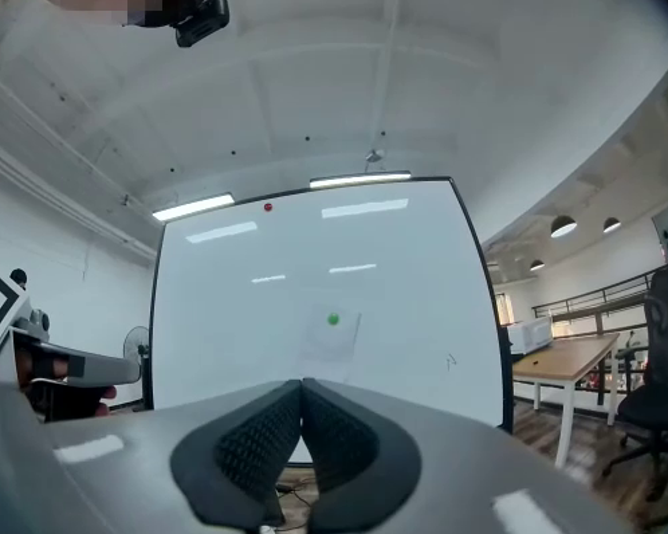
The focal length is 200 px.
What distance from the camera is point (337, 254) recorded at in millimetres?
607

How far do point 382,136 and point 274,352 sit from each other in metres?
3.04

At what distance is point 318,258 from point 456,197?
54.8cm

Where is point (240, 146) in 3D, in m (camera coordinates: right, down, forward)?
(-1.193, -1.638, 2.321)

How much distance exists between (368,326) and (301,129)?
104.14 inches

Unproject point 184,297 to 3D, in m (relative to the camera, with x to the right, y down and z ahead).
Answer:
(-0.491, 0.098, 0.554)

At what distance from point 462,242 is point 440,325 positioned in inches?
11.13

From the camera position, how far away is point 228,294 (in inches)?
22.10

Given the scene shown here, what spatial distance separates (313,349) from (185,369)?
41.5cm

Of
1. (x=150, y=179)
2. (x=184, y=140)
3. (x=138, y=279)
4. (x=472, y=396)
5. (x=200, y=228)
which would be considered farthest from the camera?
(x=138, y=279)

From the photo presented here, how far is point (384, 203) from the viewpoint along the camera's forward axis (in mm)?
667

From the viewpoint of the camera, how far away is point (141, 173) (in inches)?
84.02

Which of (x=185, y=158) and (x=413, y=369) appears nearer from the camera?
(x=413, y=369)

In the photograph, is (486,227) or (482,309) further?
(486,227)

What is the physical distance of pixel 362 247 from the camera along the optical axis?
616mm

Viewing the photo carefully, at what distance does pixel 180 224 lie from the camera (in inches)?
25.18

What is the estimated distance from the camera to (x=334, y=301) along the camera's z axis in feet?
1.85

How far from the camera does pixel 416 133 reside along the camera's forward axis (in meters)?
2.56

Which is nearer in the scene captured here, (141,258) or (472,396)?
(472,396)

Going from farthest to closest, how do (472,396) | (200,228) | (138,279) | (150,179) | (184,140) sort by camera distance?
(138,279), (150,179), (184,140), (200,228), (472,396)

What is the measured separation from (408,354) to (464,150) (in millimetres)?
3603

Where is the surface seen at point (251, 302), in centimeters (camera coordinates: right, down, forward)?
(-24.1, 10.5, 55.6)

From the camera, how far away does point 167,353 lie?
49.4cm
